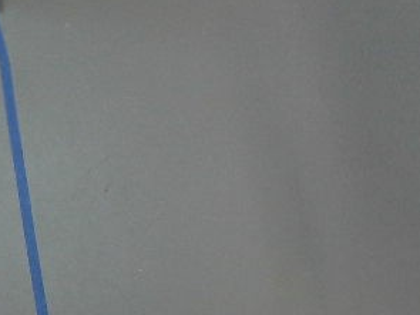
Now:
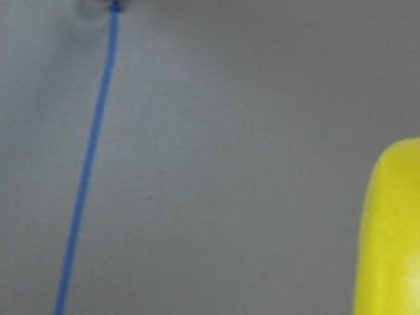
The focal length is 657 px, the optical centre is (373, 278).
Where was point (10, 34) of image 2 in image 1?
out of view
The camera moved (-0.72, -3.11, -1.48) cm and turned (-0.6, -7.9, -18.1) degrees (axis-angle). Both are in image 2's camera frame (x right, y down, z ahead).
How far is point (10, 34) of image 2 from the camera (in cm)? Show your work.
Same point in image 1: out of view, so can't triangulate
Depth ≈ 62.2 cm
